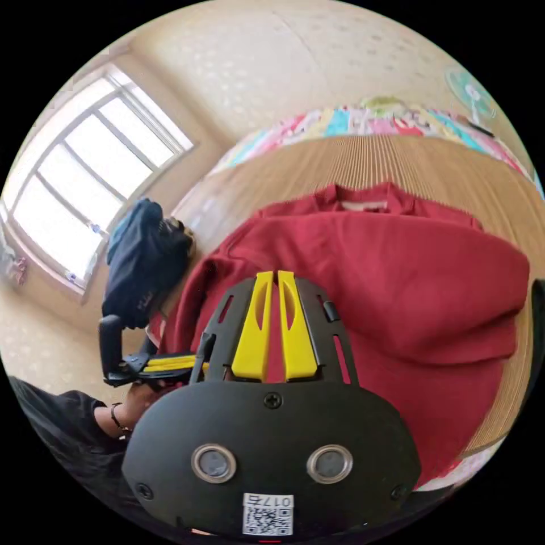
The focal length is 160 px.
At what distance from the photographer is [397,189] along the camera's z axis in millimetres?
249

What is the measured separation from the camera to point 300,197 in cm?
40.1

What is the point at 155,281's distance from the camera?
0.42 metres

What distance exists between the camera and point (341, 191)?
33.2 centimetres

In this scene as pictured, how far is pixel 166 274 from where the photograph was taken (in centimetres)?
45.0

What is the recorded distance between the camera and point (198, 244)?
57.4cm

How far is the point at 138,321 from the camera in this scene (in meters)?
0.42

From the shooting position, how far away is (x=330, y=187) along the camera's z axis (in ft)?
1.10
